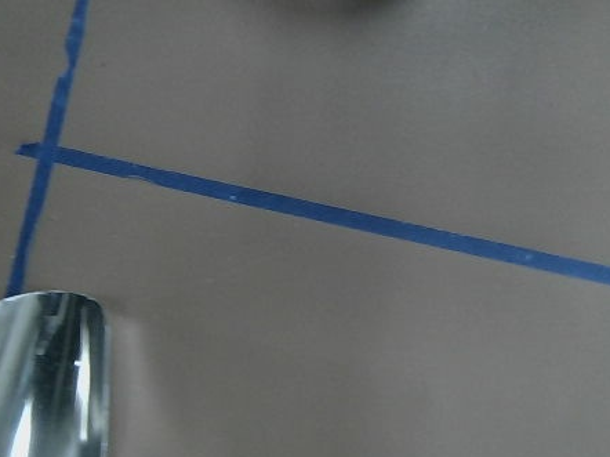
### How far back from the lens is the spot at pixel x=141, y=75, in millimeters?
roughly 384 mm

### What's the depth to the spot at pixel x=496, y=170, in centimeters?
roughly 36 cm

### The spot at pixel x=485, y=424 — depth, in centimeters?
roughly 34 cm

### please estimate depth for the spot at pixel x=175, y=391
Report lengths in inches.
roughly 14 in

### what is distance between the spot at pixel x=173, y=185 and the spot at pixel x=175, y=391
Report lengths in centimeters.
roughly 12 cm

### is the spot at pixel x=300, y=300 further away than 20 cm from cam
yep

